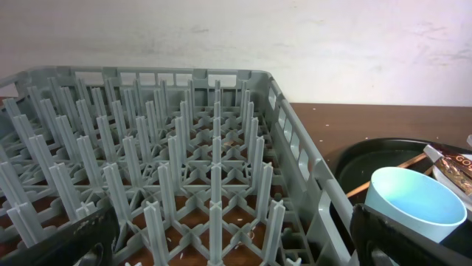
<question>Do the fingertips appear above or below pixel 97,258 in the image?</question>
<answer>above</answer>
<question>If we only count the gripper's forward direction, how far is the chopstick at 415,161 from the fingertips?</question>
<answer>28.1 centimeters</answer>
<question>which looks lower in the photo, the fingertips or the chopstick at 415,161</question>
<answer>the fingertips</answer>
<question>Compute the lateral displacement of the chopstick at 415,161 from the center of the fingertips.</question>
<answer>right 31.3 centimeters</answer>
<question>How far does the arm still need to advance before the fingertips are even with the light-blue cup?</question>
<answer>13.5 centimeters</answer>
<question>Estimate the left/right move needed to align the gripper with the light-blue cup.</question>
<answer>right 19.0 centimeters</answer>
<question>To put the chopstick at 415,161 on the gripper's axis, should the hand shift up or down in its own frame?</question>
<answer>down</answer>
